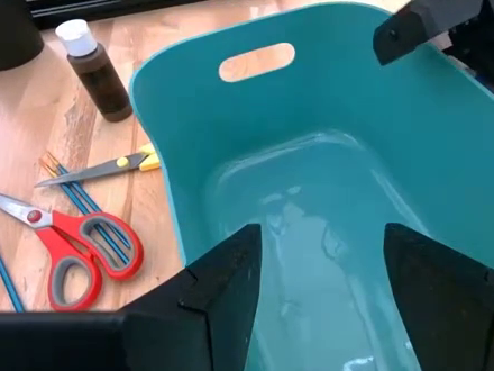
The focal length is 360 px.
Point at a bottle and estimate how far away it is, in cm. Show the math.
Location: (89, 60)
Edge pixels: (79, 79), (110, 60)
Apparent size = √((110 − 79)² + (79 − 60)²) = 36 px
True size ≈ 3.3 cm
Depth = focal length × true size / apparent size = 360 × 3.3 / 36 = 33.0 cm
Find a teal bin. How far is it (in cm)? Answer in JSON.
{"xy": [334, 146], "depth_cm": 33.3}
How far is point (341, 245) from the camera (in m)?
0.275
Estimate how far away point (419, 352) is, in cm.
8.5
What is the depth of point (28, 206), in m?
0.319
